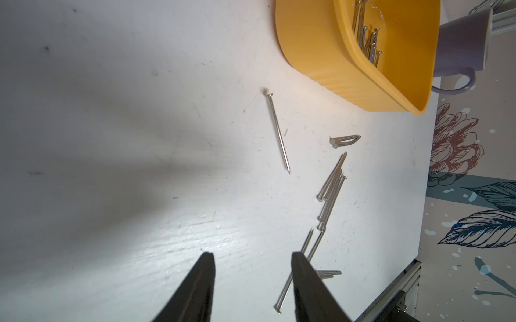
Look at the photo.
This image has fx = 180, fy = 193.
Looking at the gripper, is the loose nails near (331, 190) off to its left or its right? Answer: Right.
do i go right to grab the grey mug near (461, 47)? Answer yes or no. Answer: Yes.
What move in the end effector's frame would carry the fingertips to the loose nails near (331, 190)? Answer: Right 0.098 m, down 0.052 m, forward 0.128 m.
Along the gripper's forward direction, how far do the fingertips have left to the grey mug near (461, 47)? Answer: 0.254 m.
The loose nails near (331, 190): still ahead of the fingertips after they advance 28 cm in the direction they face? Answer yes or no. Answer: No.
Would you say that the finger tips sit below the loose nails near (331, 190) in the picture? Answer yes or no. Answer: Yes.
